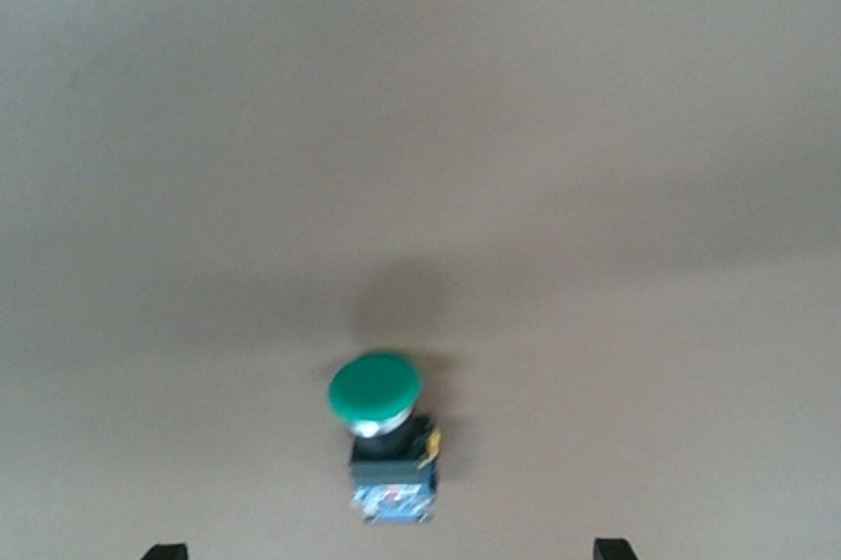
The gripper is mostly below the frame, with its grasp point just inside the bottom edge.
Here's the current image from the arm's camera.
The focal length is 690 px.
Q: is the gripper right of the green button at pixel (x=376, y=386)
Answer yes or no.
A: yes
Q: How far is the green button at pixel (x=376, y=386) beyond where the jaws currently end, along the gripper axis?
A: 119 millimeters
